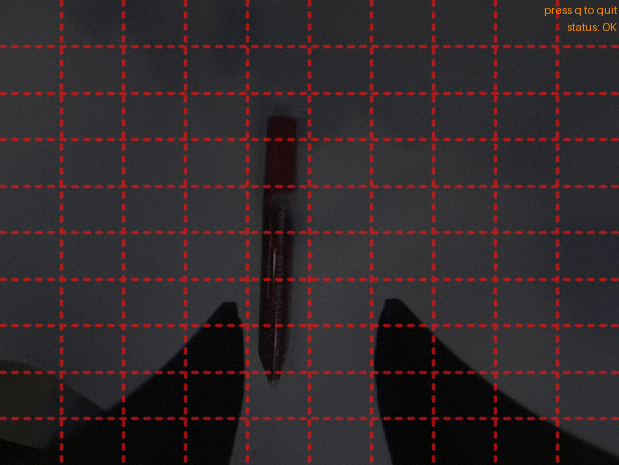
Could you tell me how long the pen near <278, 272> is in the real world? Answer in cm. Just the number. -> 14
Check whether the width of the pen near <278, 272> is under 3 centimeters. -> yes
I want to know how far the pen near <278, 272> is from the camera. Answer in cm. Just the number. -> 22
